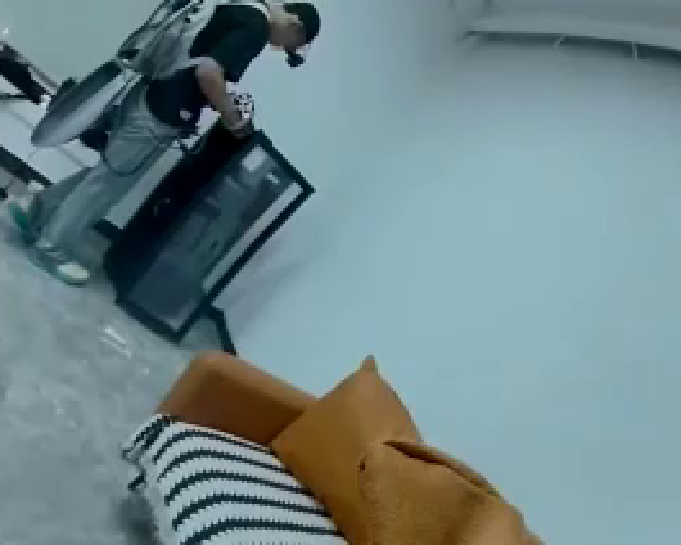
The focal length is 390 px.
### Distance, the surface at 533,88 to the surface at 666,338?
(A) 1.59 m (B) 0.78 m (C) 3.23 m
A

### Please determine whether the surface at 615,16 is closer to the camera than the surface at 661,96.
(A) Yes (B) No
B

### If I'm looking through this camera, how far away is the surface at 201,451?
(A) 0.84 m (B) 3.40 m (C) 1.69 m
A

